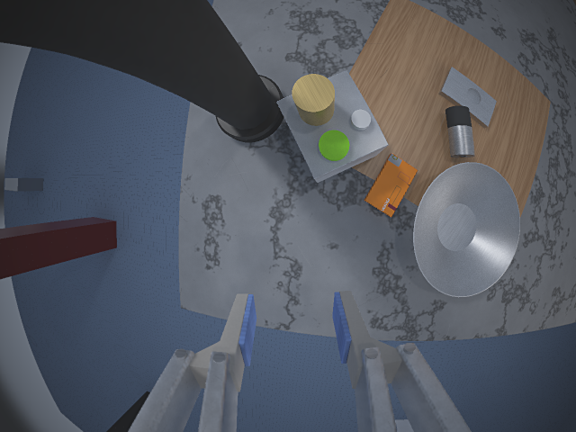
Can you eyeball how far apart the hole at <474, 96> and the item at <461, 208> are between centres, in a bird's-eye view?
7.1 inches
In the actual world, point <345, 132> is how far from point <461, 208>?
7.4 inches
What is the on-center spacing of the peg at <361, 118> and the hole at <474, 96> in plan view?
7.4 inches
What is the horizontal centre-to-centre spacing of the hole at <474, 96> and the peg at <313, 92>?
8.8 inches
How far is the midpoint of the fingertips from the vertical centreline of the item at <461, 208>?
7.4 inches
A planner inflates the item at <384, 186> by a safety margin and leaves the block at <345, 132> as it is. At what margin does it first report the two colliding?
0.6 inches
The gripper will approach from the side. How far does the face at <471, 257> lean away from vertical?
51 deg
